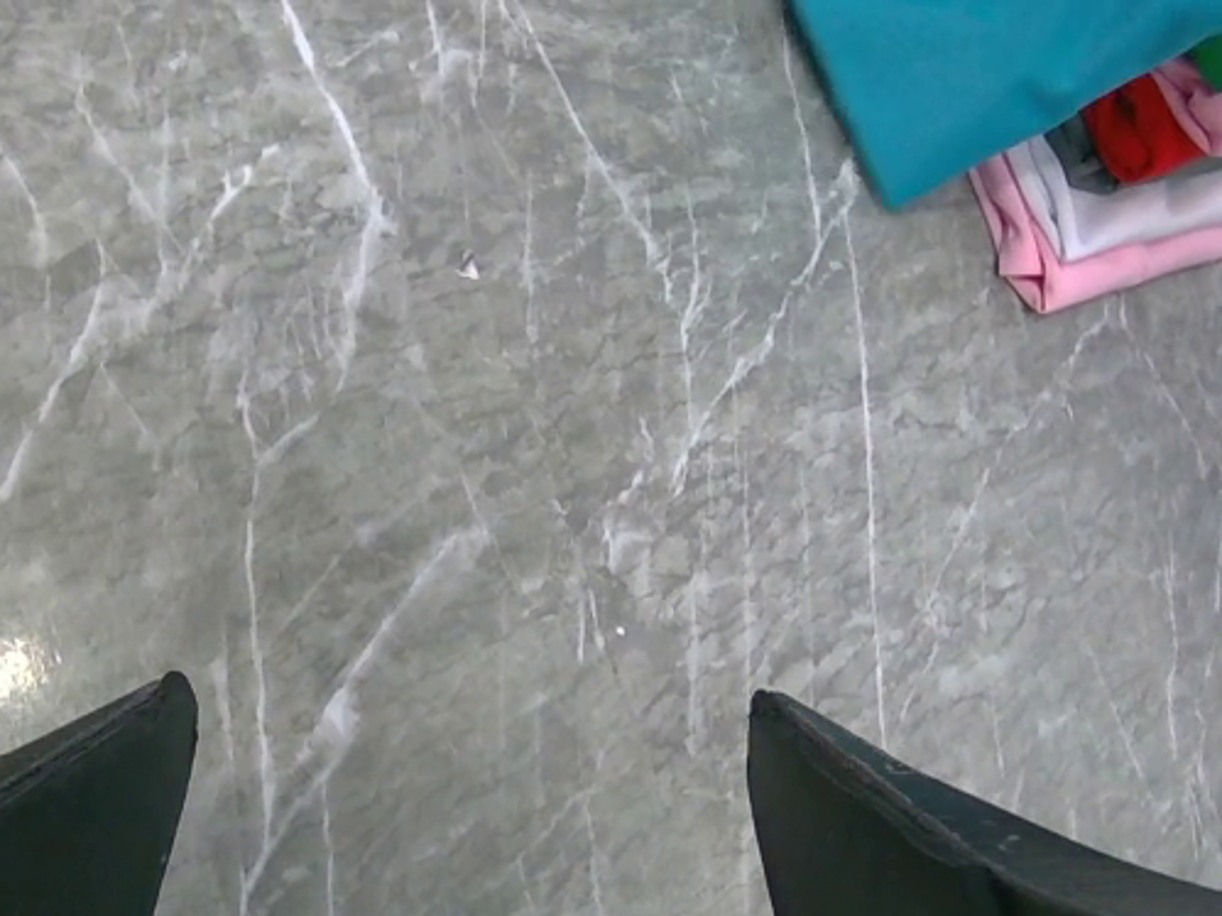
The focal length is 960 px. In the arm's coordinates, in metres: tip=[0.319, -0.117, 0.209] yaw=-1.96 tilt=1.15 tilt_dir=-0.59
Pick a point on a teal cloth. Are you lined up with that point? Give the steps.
Teal cloth: at (941, 84)
Going straight down, the gripper lands at: (253, 761)
Offset right in the picture ≈ 0.284 m
Offset up in the picture ≈ 0.321 m
Picture right, in the arm's axes = (cos(yaw), sin(yaw)) = (cos(-1.96), sin(-1.96)) = (-0.379, -0.925)
Picture up, in the arm's axes = (-sin(yaw), cos(yaw)) = (0.925, -0.379)
Move = offset right * picture right + offset up * picture up = 0.284 * (-0.379, -0.925) + 0.321 * (0.925, -0.379) = (0.189, -0.384) m
Target = tip + move = (0.319, -0.117) + (0.189, -0.384) = (0.508, -0.501) m
Distance to move = sqrt(0.189^2 + (-0.384)^2) = 0.428 m
Lined up (within 0.02 m)? 0.428 >= 0.02, so no
